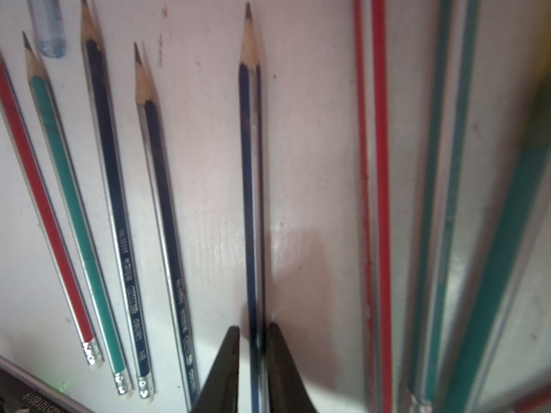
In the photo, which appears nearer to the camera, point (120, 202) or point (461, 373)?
point (461, 373)

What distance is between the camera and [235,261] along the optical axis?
0.310ft

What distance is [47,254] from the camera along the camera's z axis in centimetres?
13.2

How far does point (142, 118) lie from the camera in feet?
0.28

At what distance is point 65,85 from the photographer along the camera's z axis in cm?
9.8

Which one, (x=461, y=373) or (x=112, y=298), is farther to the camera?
(x=112, y=298)

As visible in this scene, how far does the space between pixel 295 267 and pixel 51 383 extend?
0.769 ft

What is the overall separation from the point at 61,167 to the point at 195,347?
0.355 ft

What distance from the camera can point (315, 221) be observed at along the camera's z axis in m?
0.08

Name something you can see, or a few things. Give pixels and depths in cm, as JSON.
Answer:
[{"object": "black pencil", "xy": [250, 178], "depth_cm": 8.3}, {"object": "red pencil", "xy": [39, 200], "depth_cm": 11.7}]

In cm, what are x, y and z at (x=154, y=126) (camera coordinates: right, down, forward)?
(-4.9, -3.0, 8.8)

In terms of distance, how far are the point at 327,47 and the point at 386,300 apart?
7.6 cm

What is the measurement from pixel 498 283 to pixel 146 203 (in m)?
0.12

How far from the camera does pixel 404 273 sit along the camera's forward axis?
0.252 ft

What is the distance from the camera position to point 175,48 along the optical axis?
3.16 inches

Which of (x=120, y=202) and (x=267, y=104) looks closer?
(x=267, y=104)

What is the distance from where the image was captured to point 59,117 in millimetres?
103

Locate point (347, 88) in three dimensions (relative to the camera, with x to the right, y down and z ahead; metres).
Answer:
(0.021, -0.032, 0.069)
